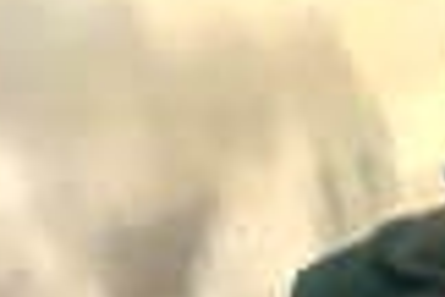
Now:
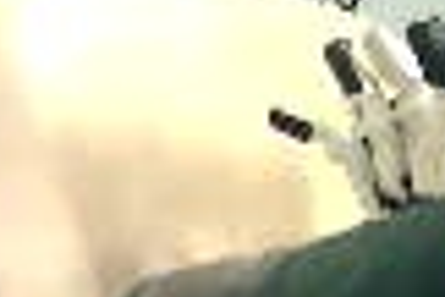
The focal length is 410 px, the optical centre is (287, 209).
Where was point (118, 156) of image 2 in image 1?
[164, 51]
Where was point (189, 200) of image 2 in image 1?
[246, 91]
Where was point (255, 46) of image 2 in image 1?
out of view
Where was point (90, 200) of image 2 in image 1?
[140, 101]
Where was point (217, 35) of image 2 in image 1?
out of view
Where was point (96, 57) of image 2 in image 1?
out of view
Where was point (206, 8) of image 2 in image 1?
out of view
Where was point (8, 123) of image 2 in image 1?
[40, 32]
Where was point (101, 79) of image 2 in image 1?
out of view
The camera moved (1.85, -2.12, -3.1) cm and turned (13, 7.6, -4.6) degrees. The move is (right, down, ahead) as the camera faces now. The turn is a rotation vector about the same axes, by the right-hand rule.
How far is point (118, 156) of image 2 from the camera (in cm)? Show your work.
Same point in image 1: (164, 51)
Lens distortion: too large to triangulate
Depth by eye ≈ 39.9 cm
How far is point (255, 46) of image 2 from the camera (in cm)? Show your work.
Same point in image 1: out of view, so can't triangulate
Depth by eye ≈ 55.9 cm
